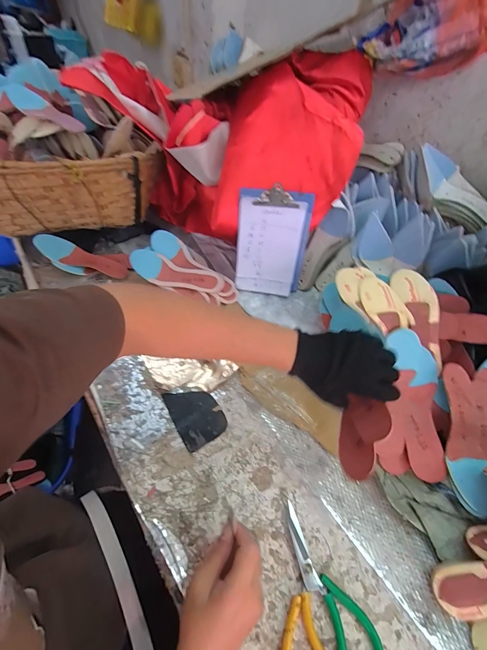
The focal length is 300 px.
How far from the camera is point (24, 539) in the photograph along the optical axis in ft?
1.251

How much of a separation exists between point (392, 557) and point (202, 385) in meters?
0.367

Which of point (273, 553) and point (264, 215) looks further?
point (264, 215)

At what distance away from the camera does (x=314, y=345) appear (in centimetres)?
40.2

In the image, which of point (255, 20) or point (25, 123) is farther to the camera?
point (255, 20)

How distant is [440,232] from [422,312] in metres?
0.199

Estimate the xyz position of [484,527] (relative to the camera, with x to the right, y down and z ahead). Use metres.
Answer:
(0.325, 0.273, 0.407)

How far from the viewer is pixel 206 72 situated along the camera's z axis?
109.9 cm

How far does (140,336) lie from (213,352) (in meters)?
0.088

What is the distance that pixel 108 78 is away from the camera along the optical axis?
0.701 metres

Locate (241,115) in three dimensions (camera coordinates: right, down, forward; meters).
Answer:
(-0.004, -0.411, 0.591)

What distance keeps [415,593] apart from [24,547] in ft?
1.610

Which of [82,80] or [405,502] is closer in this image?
[405,502]

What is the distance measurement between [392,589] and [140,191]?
2.810ft

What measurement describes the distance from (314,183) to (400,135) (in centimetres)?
34.1

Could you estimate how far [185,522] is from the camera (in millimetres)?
402

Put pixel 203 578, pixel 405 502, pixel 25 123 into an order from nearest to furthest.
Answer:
pixel 203 578
pixel 405 502
pixel 25 123

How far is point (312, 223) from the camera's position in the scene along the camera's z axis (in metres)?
0.648

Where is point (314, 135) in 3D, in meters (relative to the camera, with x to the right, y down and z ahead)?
(0.145, -0.385, 0.613)

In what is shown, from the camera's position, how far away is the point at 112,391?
0.523 m

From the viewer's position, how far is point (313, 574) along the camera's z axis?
0.371 meters

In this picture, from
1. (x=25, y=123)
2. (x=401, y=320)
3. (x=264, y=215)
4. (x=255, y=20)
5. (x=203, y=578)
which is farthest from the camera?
(x=255, y=20)

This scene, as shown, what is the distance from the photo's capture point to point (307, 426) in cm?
51.2
